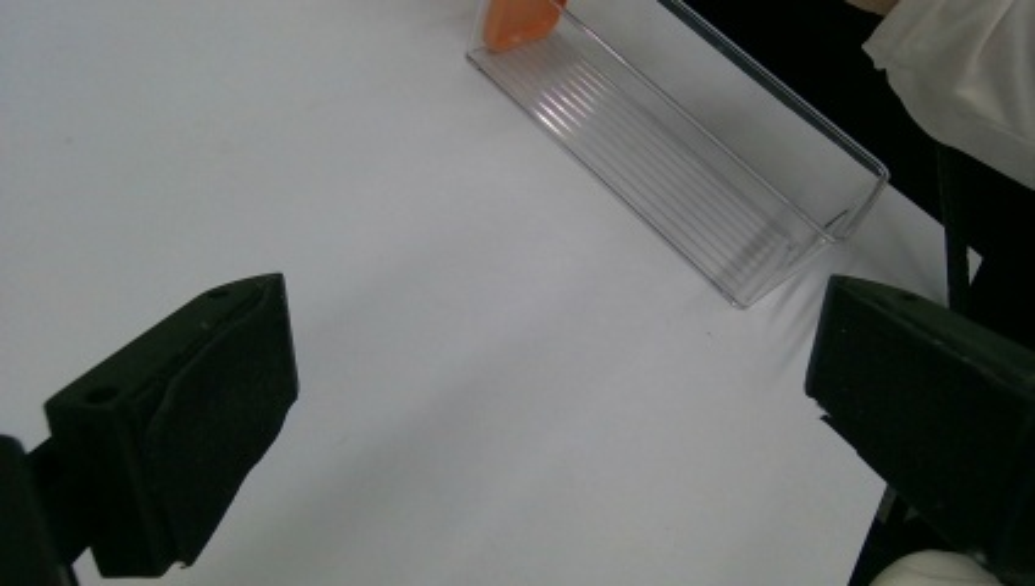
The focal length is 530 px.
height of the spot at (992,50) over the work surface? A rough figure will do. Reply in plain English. It's 14 centimeters up.
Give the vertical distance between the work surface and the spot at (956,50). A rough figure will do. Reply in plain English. It's 13 centimeters up.
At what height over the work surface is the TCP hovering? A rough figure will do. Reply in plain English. I'd estimate 13 centimeters.
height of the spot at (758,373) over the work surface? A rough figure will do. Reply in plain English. It's 0 centimeters up.
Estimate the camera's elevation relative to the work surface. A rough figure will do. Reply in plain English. It's 22 centimeters up.
